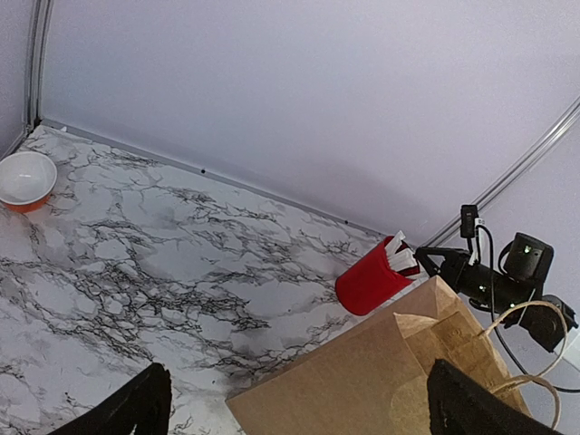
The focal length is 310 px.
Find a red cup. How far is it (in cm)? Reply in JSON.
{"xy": [369, 283], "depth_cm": 56.9}
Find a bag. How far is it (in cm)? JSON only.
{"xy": [361, 384], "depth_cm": 21.8}
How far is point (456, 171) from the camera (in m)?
0.756
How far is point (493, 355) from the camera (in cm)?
25.5
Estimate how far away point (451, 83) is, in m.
0.565
